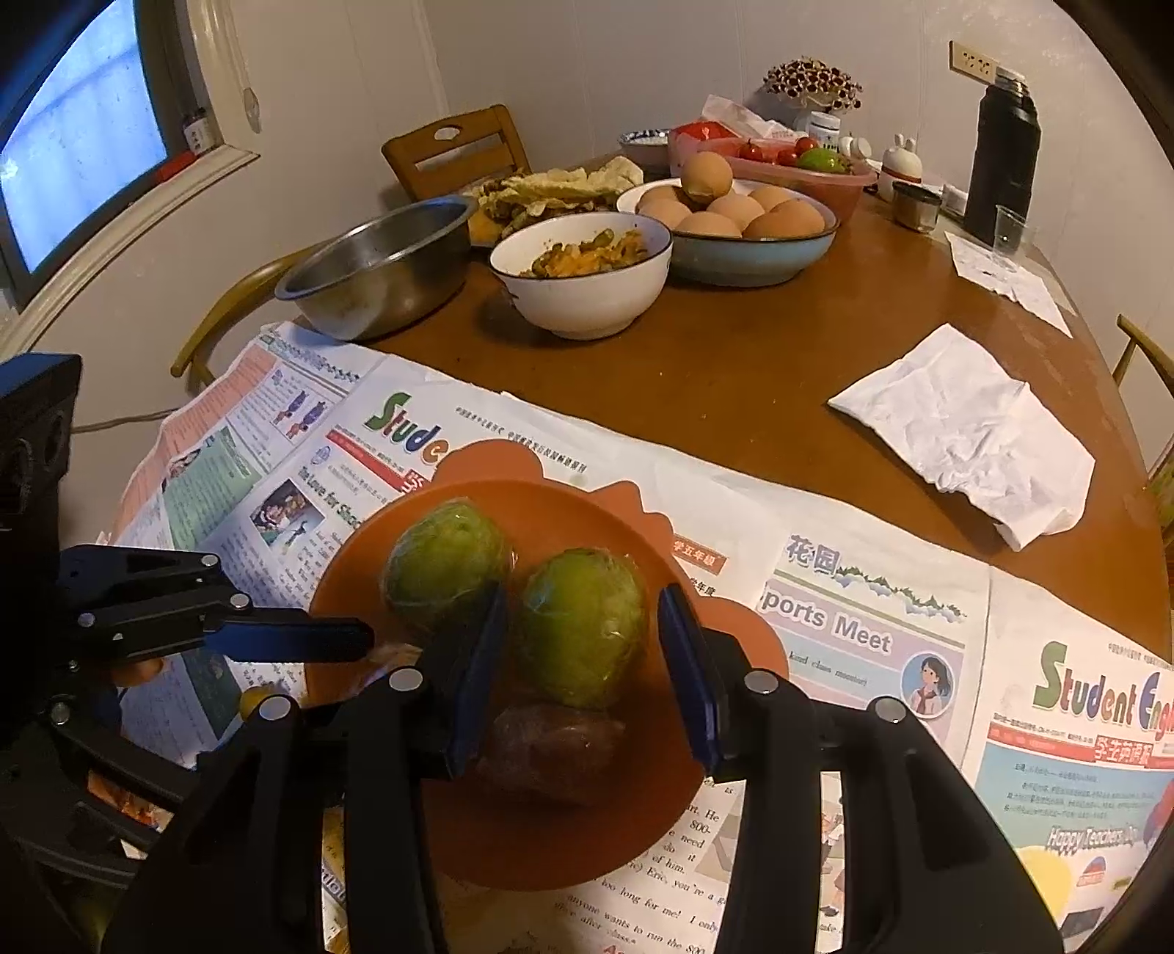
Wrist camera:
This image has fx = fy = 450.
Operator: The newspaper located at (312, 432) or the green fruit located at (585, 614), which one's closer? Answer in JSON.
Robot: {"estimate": "green fruit"}
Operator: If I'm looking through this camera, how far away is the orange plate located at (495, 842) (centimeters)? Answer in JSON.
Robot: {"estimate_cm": 10.3}
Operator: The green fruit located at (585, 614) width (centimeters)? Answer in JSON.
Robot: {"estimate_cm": 3.7}
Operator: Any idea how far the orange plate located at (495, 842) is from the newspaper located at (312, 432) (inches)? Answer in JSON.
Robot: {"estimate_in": 10.4}
